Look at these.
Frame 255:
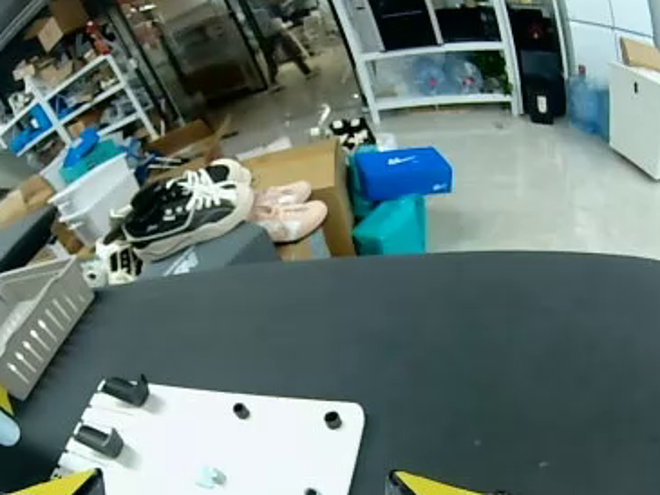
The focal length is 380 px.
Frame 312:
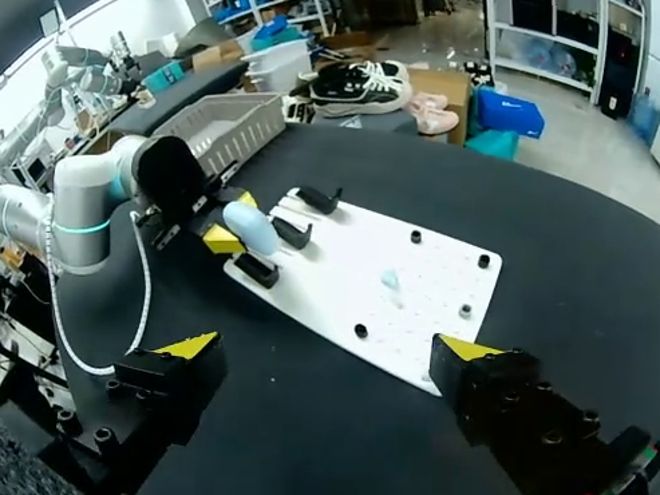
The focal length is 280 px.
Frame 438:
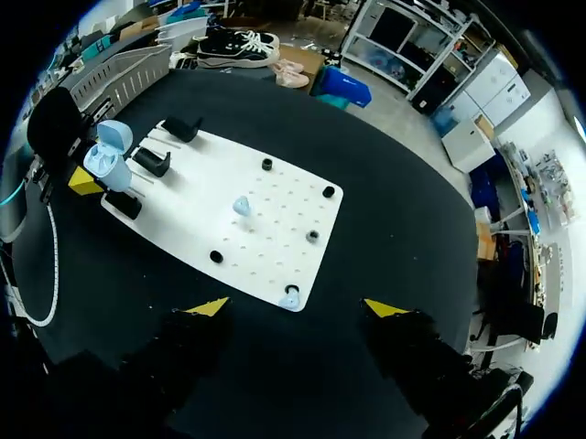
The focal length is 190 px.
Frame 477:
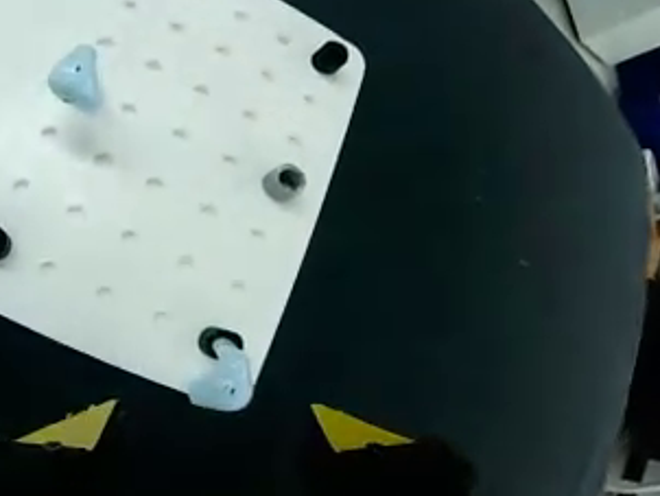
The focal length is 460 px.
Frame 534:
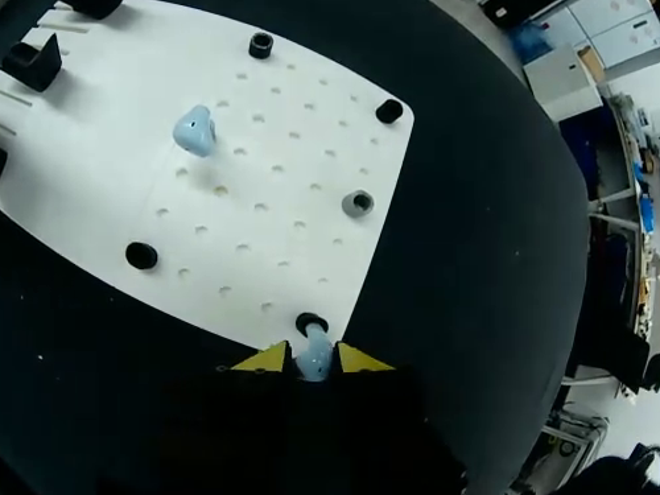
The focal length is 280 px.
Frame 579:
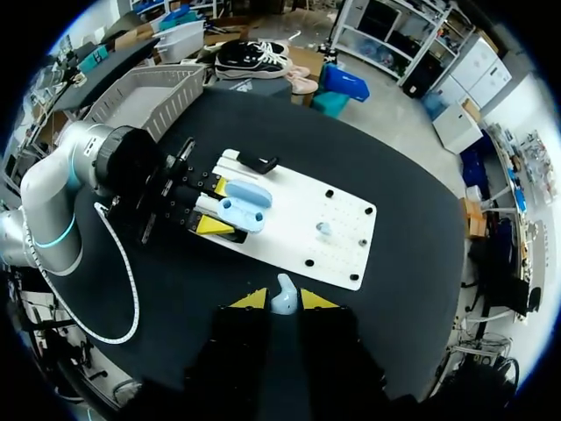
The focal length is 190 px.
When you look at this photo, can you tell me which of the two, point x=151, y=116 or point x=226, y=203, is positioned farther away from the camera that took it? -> point x=151, y=116
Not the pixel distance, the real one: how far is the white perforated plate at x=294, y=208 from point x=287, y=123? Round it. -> 0.2 meters
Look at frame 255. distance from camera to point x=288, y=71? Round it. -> 5.5 meters
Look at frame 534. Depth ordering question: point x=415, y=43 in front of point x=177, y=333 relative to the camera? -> no
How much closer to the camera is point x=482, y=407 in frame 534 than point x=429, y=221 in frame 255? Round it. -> 1.6 meters
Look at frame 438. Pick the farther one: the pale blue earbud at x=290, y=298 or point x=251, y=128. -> point x=251, y=128
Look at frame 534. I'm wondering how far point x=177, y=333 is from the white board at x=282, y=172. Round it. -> 0.1 meters
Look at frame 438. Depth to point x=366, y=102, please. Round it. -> 1.0 meters
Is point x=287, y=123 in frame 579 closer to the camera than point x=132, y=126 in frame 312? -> yes
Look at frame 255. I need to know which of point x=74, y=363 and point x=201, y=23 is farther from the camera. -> point x=201, y=23
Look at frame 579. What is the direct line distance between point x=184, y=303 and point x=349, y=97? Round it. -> 1.5 meters
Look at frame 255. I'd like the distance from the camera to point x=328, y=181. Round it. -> 1.1 meters
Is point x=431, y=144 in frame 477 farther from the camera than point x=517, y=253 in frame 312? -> no
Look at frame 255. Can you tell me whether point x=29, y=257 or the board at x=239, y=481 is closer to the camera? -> the board at x=239, y=481
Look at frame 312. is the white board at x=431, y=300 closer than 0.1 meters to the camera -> no
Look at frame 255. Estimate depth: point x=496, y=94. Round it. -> 2.6 meters
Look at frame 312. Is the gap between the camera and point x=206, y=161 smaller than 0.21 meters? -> no
